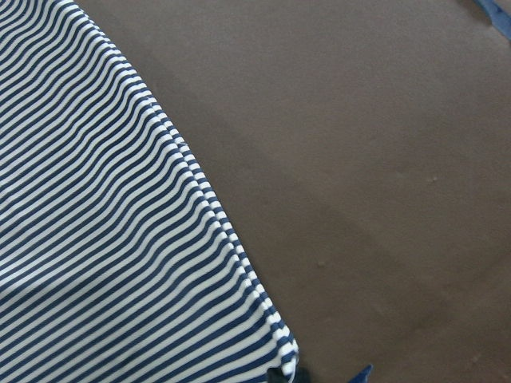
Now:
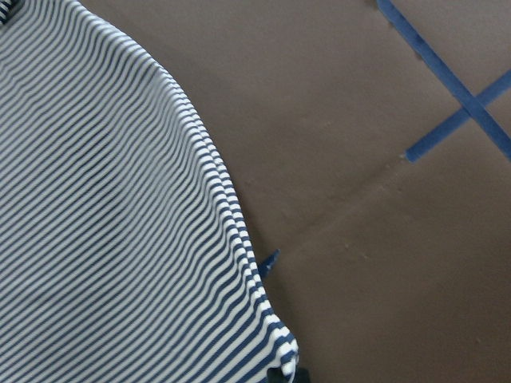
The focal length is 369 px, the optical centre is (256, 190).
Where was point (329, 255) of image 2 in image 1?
[448, 373]
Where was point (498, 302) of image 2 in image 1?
out of view
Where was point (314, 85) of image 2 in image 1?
[409, 127]
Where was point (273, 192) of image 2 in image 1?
[359, 278]
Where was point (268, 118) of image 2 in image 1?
[346, 172]
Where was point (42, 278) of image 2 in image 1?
out of view
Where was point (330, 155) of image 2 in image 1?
[439, 224]
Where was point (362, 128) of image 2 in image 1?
[483, 186]
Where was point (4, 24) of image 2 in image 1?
out of view
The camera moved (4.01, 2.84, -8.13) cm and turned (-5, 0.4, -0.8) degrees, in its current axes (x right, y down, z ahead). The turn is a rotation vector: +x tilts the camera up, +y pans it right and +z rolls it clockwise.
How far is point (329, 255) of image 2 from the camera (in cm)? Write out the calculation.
Same point in image 1: (448, 373)
Lens distortion: small
Corrected for the turn = (448, 373) rotated by (5, -0.4, 0.8) degrees = (435, 336)
Disparity in x = 435 - 329 = 106 px
Pixels from centre = 435 - 256 = 179 px
Depth = (focal length * move right - pixels from centre * move ahead) / disparity = (369 * 4.01 - 179 * (-8.13)) / 106 = (1479.69 - (-1455.27)) / 106 = 2934.96 / 106 = 27.7 cm
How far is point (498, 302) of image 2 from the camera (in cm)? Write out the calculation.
Same point in image 1: out of view, so can't triangulate
Depth by eye ≈ 25.6 cm
